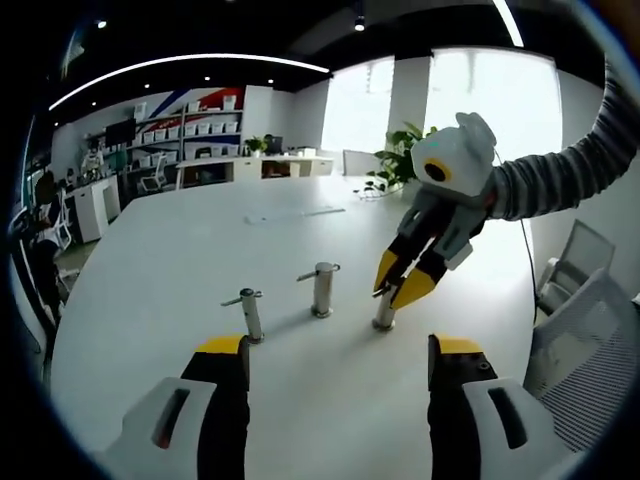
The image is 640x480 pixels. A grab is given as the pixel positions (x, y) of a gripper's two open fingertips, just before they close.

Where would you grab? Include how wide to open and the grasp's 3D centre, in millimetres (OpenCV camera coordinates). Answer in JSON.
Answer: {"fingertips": [[303, 283], [341, 298]], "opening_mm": 47, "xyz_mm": [-13, 51, 228]}

